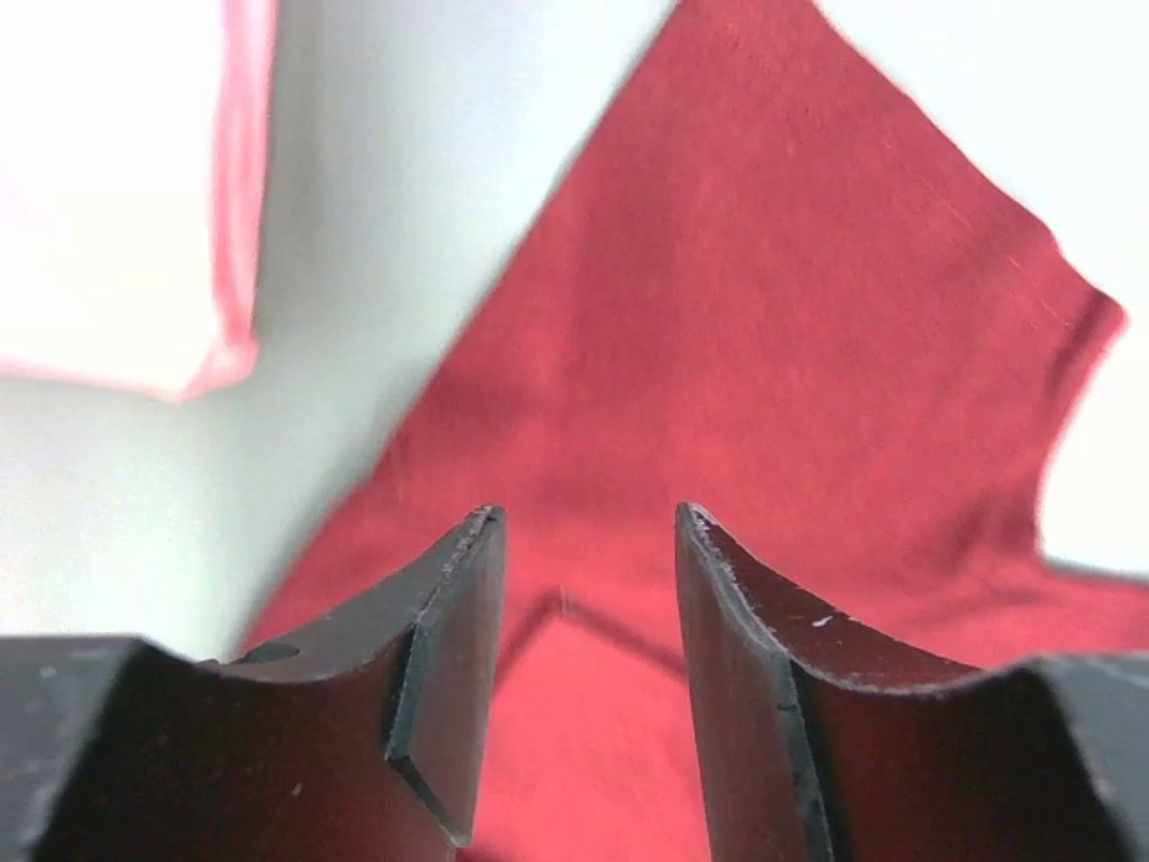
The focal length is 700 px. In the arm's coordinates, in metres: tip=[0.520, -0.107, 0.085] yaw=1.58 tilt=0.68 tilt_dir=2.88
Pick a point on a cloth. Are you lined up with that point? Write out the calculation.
Cloth: pixel (772, 313)
Spot straight below the gripper: (546, 452)
Gap right in the image ~ 0.069 m
Gap up in the image ~ 0.040 m
Image right, in the arm's axes = (cos(yaw), sin(yaw)) = (cos(1.58), sin(1.58)) = (-0.009, 1.000)
Image up, in the arm's axes = (-sin(yaw), cos(yaw)) = (-1.000, -0.009)
Move = gap right * image right + gap up * image up = 0.069 * (-0.009, 1.000) + 0.040 * (-1.000, -0.009) = (-0.041, 0.069) m
Target = tip + move = (0.520, -0.107) + (-0.041, 0.069) = (0.479, -0.038) m
Distance to move = sqrt((-0.041)**2 + 0.069**2) = 0.080 m
Lined up (within 0.02 m)? 0.080 >= 0.02, so no
